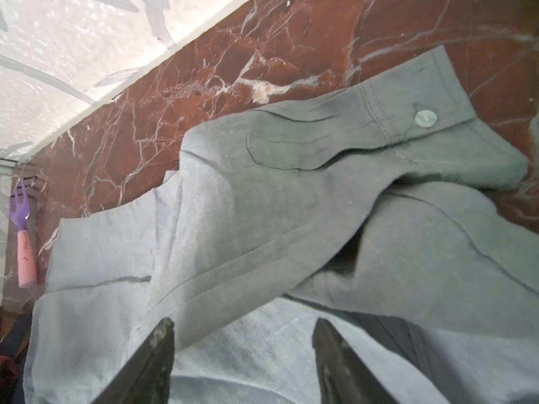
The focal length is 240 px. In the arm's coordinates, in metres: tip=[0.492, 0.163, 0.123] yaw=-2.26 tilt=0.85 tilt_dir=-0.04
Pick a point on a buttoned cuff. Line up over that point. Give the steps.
Buttoned cuff: at (426, 119)
Going straight down, the gripper lands at: (263, 314)
Error right in the picture ≈ 0.076 m
Error up in the picture ≈ 0.101 m
Picture right, in the arm's axes = (cos(yaw), sin(yaw)) = (cos(-2.26), sin(-2.26)) = (-0.636, -0.772)
Picture up, in the arm's axes = (-sin(yaw), cos(yaw)) = (0.772, -0.636)
Move = error right * picture right + error up * picture up = 0.076 * (-0.636, -0.772) + 0.101 * (0.772, -0.636) = (0.030, -0.123) m
Target = tip + move = (0.492, 0.163) + (0.030, -0.123) = (0.522, 0.040) m
Distance to move = sqrt(0.030^2 + (-0.123)^2) = 0.127 m
Lined up already (within 0.02 m)? 0.127 >= 0.02, so no
